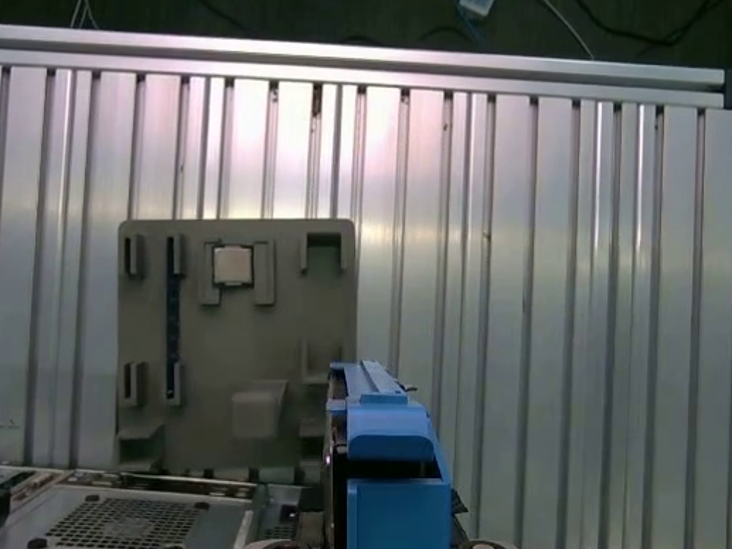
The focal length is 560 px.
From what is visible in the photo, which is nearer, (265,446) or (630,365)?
(265,446)

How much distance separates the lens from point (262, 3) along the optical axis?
4.523ft

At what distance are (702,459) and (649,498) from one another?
0.206 ft

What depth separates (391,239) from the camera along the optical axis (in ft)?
1.682

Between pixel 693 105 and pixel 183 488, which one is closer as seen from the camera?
pixel 183 488

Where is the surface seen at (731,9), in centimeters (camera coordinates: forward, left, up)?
(148.4, -92.3, 67.0)

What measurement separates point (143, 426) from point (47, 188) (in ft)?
0.752

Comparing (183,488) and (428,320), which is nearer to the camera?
(183,488)

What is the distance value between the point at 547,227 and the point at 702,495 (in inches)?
11.31

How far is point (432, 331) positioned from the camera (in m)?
0.510

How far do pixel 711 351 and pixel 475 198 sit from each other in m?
0.263

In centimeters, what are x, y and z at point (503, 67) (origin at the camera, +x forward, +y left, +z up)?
(53.0, -12.6, 19.1)

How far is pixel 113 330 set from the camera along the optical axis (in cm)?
48.4

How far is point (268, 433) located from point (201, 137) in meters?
0.286

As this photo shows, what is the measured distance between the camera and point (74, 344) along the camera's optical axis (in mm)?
481

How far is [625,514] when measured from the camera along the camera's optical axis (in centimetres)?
51.5

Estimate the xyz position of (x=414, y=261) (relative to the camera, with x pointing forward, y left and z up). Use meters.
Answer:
(0.513, -0.043, 0.012)

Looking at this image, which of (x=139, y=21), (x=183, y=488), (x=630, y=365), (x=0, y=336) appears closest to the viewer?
(x=183, y=488)

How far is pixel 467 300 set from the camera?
515 mm

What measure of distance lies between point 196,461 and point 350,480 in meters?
0.408

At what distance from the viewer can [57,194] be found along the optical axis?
490 millimetres

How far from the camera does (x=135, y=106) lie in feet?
1.649

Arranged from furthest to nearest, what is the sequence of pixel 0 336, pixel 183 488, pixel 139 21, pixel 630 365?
pixel 139 21 → pixel 630 365 → pixel 0 336 → pixel 183 488
